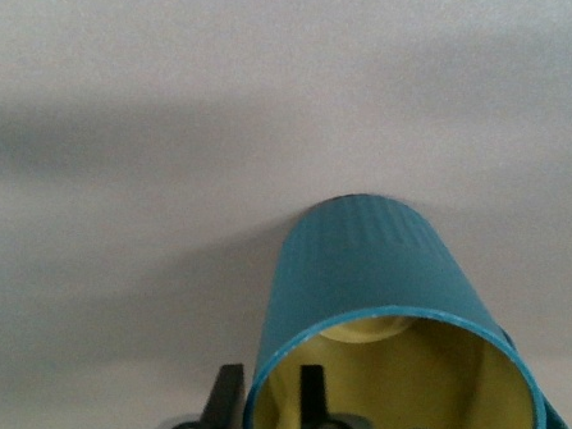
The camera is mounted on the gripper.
**Question:** Which is nearer to the camera, would you say: the point at (x=468, y=427) or the point at (x=374, y=96)? Answer in a sentence.
**Answer:** Of the point at (x=468, y=427) and the point at (x=374, y=96), the lower depth value goes to the point at (x=468, y=427).

**Question:** need distance the point at (x=209, y=137) to the point at (x=374, y=96)
Answer in a sentence.
**Answer:** The real-world distance between the point at (x=209, y=137) and the point at (x=374, y=96) is approximately 0.067 m.

**Question:** Need depth of the point at (x=310, y=14) from the camera. Answer in a sentence.
**Answer:** Seen from the camera, the point at (x=310, y=14) lies at a depth of 0.182 m.

**Question:** Less than 0.1 m from the camera: is that where the point at (x=563, y=251) is? Answer yes or no.
**Answer:** no

**Question:** What's the difference between how far the point at (x=32, y=314) is and how far the point at (x=209, y=137) is from the camera? Answer in a sentence.
**Answer:** The depth of the point at (x=32, y=314) exceeds that of the point at (x=209, y=137) by 0.031 m.

**Question:** Length of the straight line joining the point at (x=468, y=427) and the point at (x=563, y=251)? Answer in a sentence.
**Answer:** The 3D distance between the point at (x=468, y=427) and the point at (x=563, y=251) comes to 0.095 m.

**Question:** What's the depth of the point at (x=59, y=23) in this frame? Answer in a sentence.
**Answer:** In camera coordinates, the point at (x=59, y=23) has a depth of 0.186 m.

